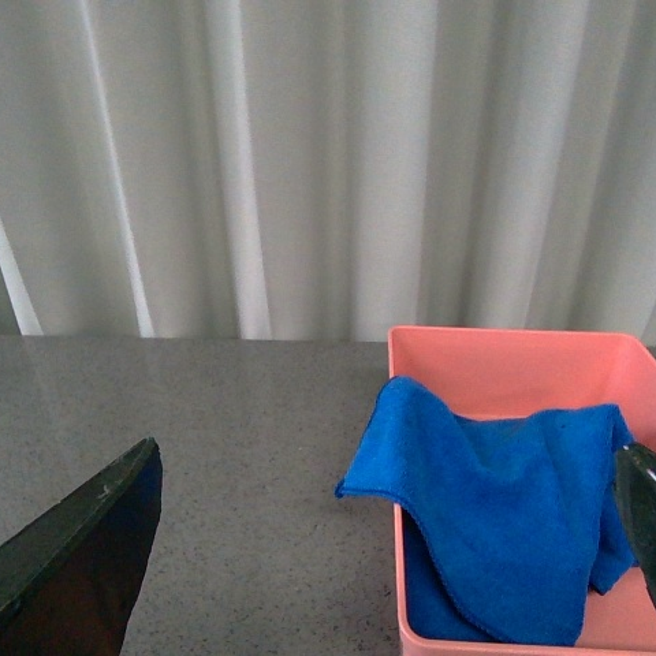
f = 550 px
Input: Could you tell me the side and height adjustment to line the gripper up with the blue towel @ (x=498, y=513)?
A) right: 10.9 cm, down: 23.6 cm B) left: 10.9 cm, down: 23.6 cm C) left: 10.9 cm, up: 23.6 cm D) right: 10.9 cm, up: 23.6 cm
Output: A
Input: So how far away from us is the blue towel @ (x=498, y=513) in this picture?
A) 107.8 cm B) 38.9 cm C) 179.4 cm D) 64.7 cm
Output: B
